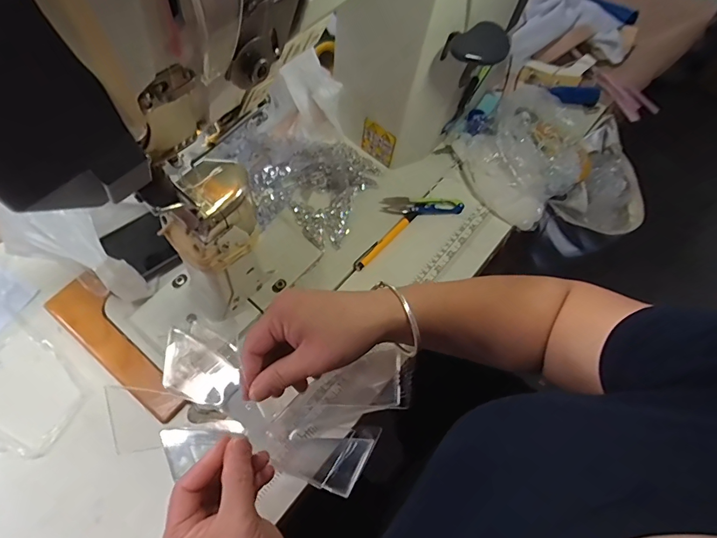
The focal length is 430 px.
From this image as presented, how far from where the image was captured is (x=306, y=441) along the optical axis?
1.366 feet

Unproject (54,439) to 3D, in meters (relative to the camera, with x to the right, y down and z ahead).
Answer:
(-0.299, 0.167, 0.420)

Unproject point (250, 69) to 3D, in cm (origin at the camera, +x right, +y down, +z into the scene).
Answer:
(-5.4, -9.9, 21.4)

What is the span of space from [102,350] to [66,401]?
0.059 m

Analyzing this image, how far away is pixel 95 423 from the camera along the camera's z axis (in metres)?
0.423

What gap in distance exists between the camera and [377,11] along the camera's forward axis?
41.9cm

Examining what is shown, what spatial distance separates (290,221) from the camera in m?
0.524

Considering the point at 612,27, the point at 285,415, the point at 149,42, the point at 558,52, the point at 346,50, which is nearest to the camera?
the point at 149,42

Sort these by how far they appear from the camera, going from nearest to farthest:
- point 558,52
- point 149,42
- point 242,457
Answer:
point 149,42 → point 242,457 → point 558,52

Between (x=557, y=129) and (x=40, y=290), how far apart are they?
2.220 ft

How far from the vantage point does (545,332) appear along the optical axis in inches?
14.46

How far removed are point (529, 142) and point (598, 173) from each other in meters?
0.202

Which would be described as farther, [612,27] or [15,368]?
[612,27]

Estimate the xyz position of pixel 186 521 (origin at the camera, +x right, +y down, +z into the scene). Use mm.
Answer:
(-116, 170, 289)

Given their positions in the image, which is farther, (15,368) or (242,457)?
(15,368)

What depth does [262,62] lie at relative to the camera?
0.710 ft

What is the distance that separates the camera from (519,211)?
536 mm

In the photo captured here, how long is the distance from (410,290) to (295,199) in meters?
0.248

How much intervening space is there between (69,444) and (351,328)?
12.70 inches

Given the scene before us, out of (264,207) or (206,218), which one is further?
(264,207)

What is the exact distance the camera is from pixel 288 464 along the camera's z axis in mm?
399

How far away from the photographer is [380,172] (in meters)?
0.573

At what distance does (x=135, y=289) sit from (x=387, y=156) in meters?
0.339
